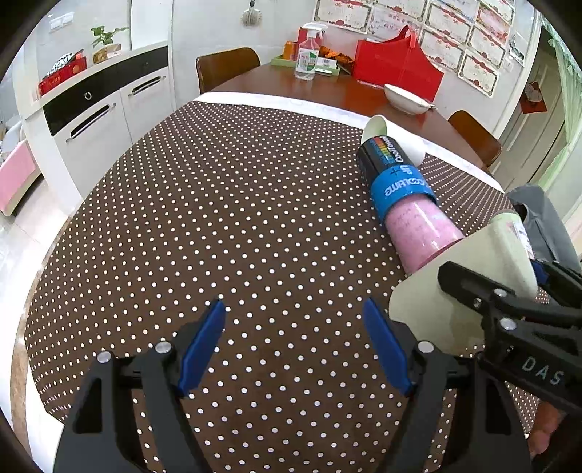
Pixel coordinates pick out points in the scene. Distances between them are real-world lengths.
How much distance lies between pixel x=284, y=52 and pixel x=193, y=162, point to point? -> About 969 millimetres
Estimate the distance from the camera to pixel x=193, y=162. -> About 255 millimetres
What distance separates pixel x=403, y=155 from the camera? -> About 217 millimetres
Which one is less deep in the scene, pixel x=310, y=186 or pixel x=391, y=294? -> Pixel x=391, y=294
As seen in the photo, which lies farther from the camera: pixel x=389, y=293 or pixel x=284, y=52? -> Pixel x=284, y=52
Between pixel x=391, y=294 and pixel x=108, y=245, how far is it? -> About 283 millimetres
Let me know the depth of pixel x=108, y=245. -> About 171 millimetres
